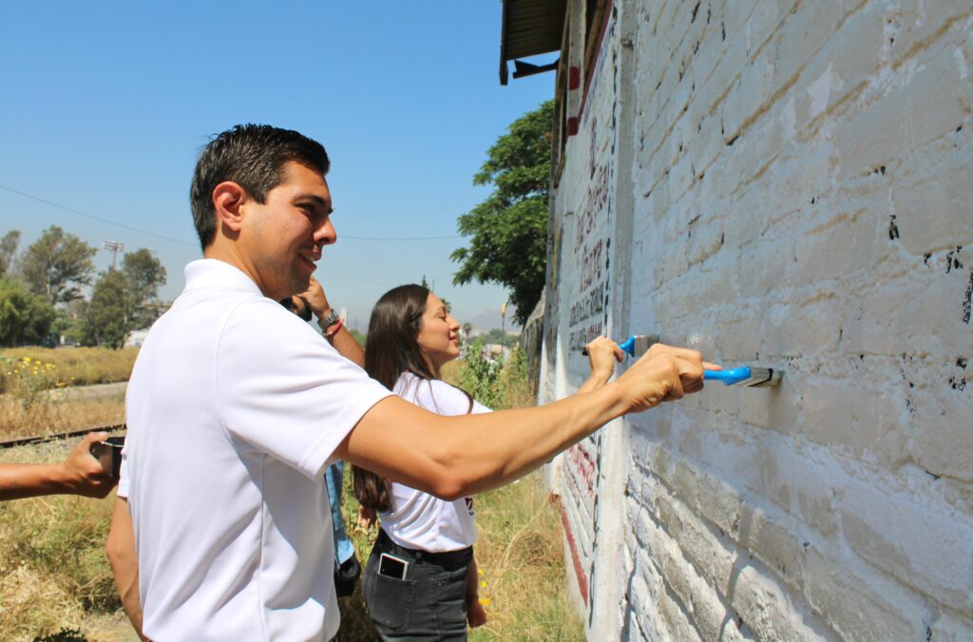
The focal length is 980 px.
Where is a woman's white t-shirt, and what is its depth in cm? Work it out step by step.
Position in the image: (418, 505)
Opposite edges: (430, 552), (434, 380)
Size in the image = √((434 - 430)² + (552 - 380)²) = 172 px
True size ≈ 42.0 cm
Distance from the camera = focal length · true size / size in the image = 980 · 42.0 / 172 = 239.3 cm
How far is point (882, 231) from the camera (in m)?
1.375
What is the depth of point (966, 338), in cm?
122.6
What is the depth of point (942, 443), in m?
1.258
